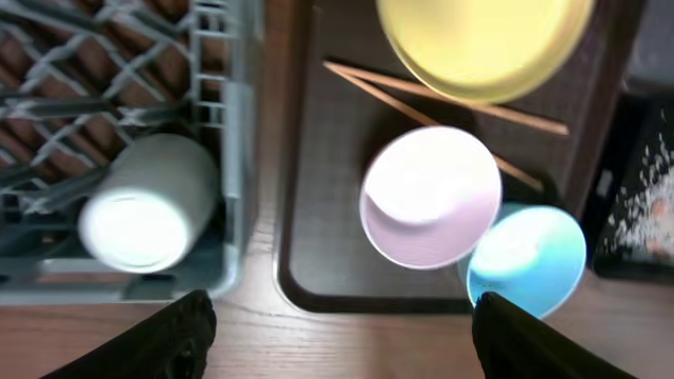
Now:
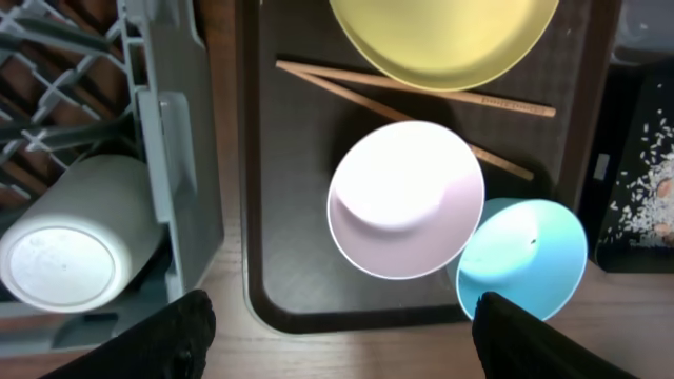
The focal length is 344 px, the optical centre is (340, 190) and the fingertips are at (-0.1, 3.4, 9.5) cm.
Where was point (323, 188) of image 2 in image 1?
[354, 181]
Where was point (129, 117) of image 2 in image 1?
[188, 101]
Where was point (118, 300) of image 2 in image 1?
[175, 265]
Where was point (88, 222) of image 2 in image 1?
[160, 196]
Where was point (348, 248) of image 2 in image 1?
[375, 237]
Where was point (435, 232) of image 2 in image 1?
[453, 228]
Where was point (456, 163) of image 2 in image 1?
[479, 169]
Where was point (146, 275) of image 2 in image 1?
[194, 247]
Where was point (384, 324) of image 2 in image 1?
[394, 310]
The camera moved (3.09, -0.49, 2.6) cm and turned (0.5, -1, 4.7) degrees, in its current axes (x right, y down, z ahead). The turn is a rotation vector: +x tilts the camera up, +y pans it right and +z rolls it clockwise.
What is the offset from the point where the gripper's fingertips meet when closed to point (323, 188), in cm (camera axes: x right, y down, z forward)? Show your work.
Match in image 1: (354, 181)
Lens distortion: small
Without the rotation = (354, 181) rotated by (-0.5, 1, -4.7) degrees = (359, 183)
Parallax in x = 359 - 323 = 36 px
Pixels from centre = 359 - 340 = 19 px
Depth = (focal length · move right - pixels from centre · move ahead) / parallax = (344 · 3.09 - 19 · 2.6) / 36 = (1062.96 - 49.4) / 36 = 1013.56 / 36 = 28.2 cm
Right of the camera = (x - centre x) · depth / focal length = (323 - 340) · 28.2 / 344 = -1.4 cm
Down from the camera = (y - centre y) · depth / focal length = (188 - 190) · 28.2 / 344 = -0.2 cm
Offset = (right, down, depth) - fingertips = (-1.4, -0.2, 28.2) - (-0.1, 3.4, 9.5) = (-1.3, -3.6, 18.7) cm
Between the fingers? no
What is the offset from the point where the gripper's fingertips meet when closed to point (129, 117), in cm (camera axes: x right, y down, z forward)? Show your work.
Match in image 1: (188, 101)
Lens distortion: small
Without the rotation = (188, 101) rotated by (-0.5, 1, -4.7) degrees = (189, 117)
Parallax in x = 189 - 129 = 60 px
Pixels from centre = 189 - 340 = -151 px
Depth = (focal length · move right - pixels from centre · move ahead) / parallax = (344 · 3.09 - (-151) · 2.6) / 60 = (1062.96 - (-392.6)) / 60 = 1455.56 / 60 = 24.3 cm
Right of the camera ≈ -15.2 cm
Down from the camera ≈ -5.2 cm
Offset = (right, down, depth) - fingertips = (-15.2, -5.2, 24.3) - (-0.1, 3.4, 9.5) = (-15.1, -8.6, 14.8) cm
Between the fingers? no
